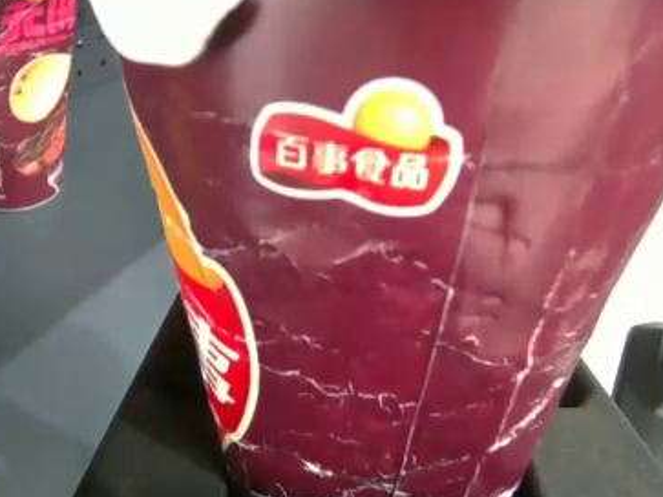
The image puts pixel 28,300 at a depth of 33.1 cm.
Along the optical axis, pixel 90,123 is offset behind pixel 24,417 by 16.1 cm.
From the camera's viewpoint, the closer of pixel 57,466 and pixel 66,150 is pixel 57,466.
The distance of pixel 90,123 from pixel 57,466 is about 26.8 cm.
